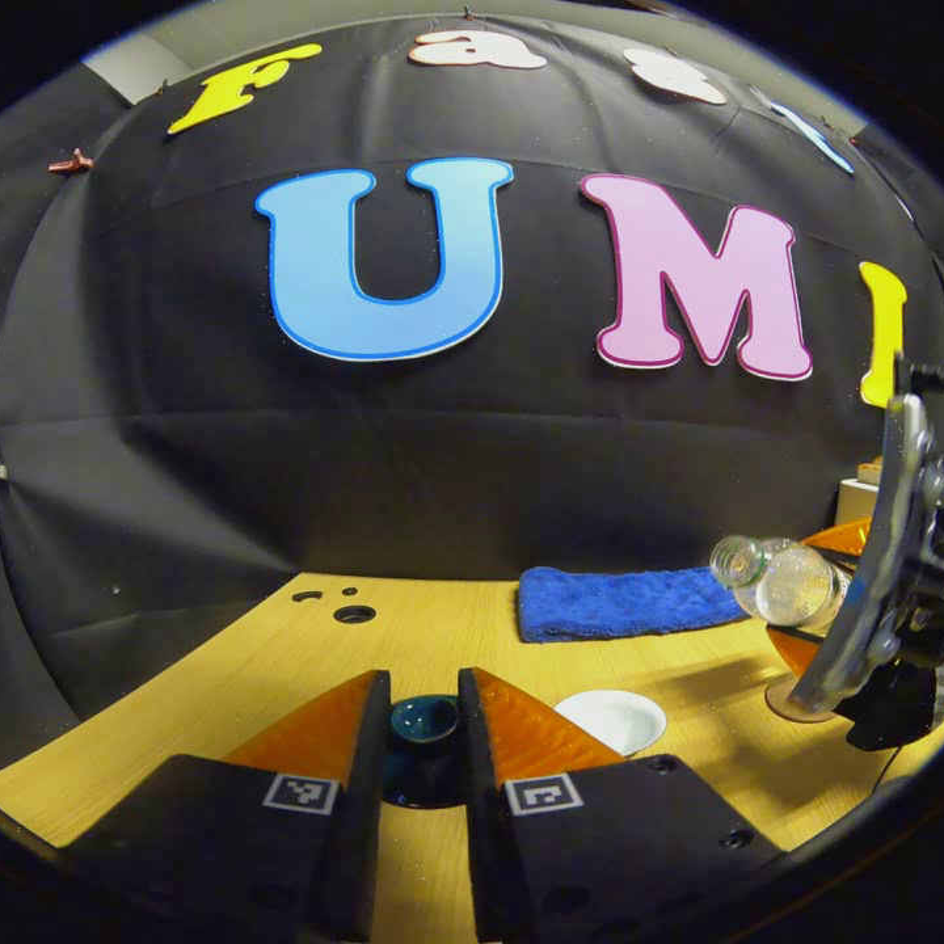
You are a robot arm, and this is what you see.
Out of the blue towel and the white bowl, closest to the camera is the white bowl.
